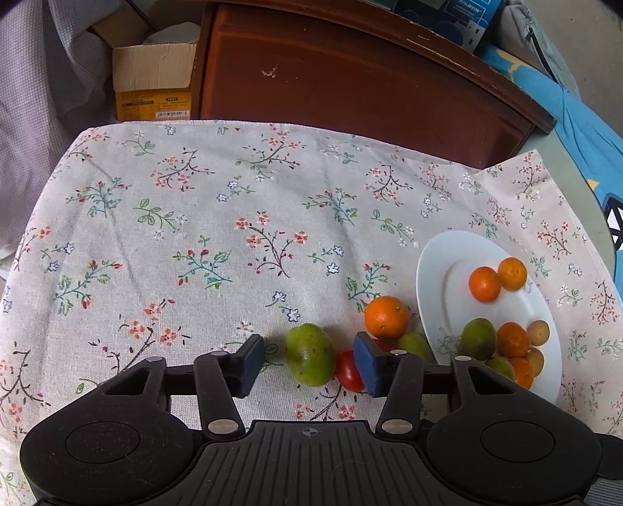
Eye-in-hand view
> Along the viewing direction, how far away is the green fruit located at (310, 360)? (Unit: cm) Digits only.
15.1
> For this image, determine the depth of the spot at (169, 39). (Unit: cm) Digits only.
39.4
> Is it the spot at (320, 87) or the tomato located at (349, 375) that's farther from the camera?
spot at (320, 87)
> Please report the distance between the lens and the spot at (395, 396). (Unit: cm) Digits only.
7.3
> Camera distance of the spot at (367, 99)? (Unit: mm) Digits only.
292
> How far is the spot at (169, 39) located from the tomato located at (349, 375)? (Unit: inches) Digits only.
23.4
